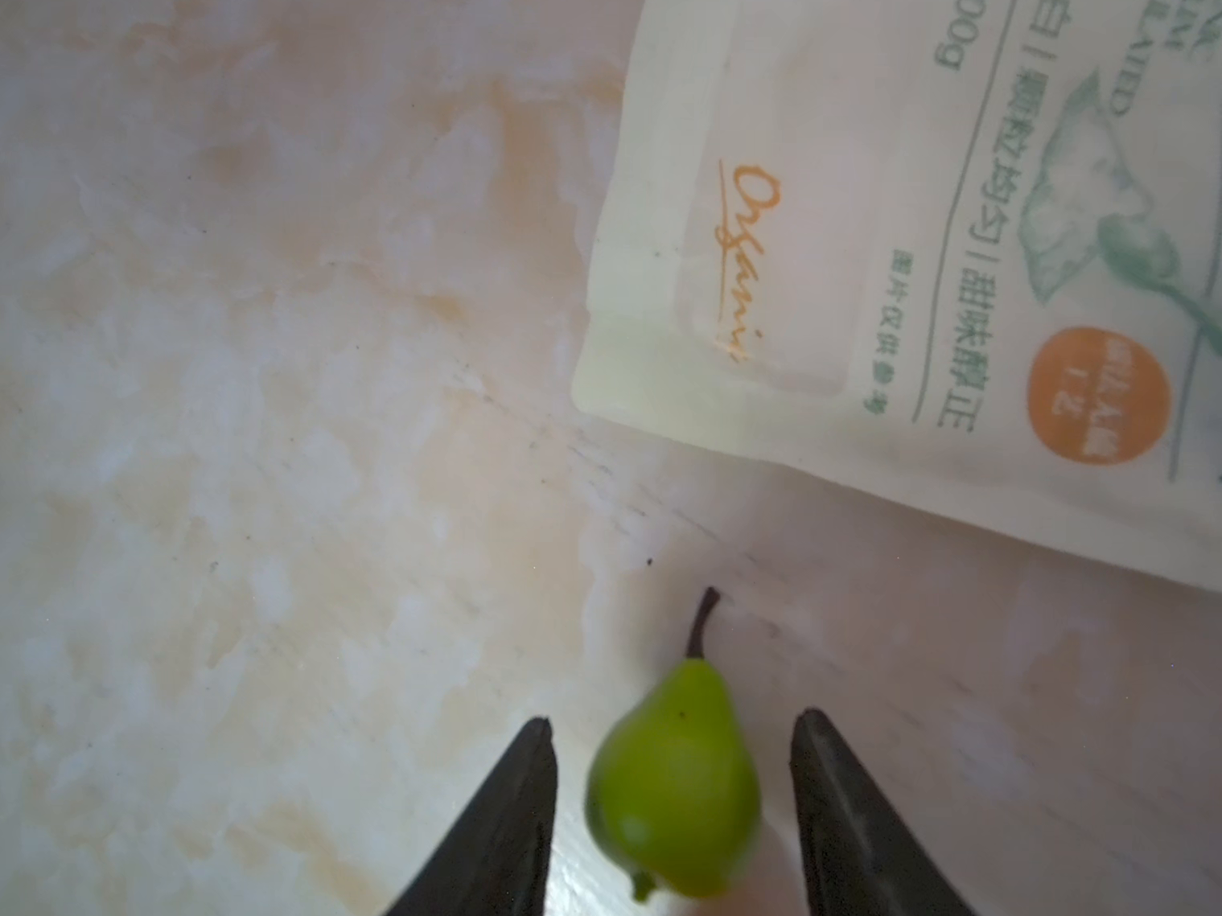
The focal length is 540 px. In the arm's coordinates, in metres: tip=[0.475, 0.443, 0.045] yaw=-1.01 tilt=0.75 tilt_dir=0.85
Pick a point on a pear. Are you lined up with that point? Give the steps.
Pear: pixel (670, 778)
Spot straight below the gripper: (669, 742)
Offset right in the picture ~ 0.000 m
Offset up in the picture ~ -0.005 m
Picture right, in the arm's axes = (cos(yaw), sin(yaw)) = (cos(-1.01), sin(-1.01)) = (0.532, -0.847)
Picture up, in the arm's axes = (-sin(yaw), cos(yaw)) = (0.847, 0.532)
Move = offset right * picture right + offset up * picture up = 0.000 * (0.532, -0.847) + (-0.005) * (0.847, 0.532) = (-0.004, -0.003) m
New position = tip + move = (0.475, 0.443) + (-0.004, -0.003) = (0.471, 0.440) m
Length of the move = sqrt((-0.004)**2 + (-0.003)**2) = 0.005 m
Lined up (within 0.02 m)? 0.005 < 0.02, so yes
